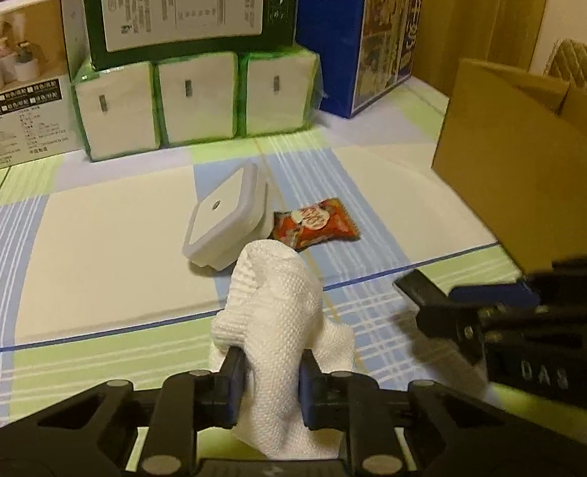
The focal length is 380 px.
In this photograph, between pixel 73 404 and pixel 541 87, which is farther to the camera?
pixel 541 87

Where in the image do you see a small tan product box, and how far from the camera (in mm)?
(15, 76), 283 mm

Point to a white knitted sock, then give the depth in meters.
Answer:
(278, 309), 0.140 meters

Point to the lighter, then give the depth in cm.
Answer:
[419,289], 20.6 cm

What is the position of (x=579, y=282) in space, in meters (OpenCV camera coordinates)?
(0.143, 0.018, 0.147)

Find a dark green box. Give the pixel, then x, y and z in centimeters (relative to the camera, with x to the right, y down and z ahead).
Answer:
(187, 0), at (-9.3, -22.1, 28.8)

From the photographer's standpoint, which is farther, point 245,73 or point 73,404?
point 245,73

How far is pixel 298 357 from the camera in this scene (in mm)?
132

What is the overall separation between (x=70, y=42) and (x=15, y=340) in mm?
297

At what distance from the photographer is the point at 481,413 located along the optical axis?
7.5 cm

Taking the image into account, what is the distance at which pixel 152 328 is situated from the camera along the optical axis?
220 mm

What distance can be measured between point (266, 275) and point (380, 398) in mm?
80

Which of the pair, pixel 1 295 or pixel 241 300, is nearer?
pixel 241 300

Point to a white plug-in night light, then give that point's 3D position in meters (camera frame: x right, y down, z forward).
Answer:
(222, 218), at (-0.045, -0.013, 0.236)

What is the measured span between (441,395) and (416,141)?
0.401m

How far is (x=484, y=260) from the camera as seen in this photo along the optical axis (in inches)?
11.58

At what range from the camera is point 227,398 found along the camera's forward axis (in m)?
0.097

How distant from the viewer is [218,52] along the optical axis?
334 millimetres

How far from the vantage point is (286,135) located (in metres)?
0.414

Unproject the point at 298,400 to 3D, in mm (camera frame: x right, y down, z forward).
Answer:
(2, 59, 129)

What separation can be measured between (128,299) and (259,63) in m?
0.258

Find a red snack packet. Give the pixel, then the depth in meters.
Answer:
(316, 223), 0.281 meters

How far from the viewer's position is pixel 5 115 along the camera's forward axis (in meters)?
0.303
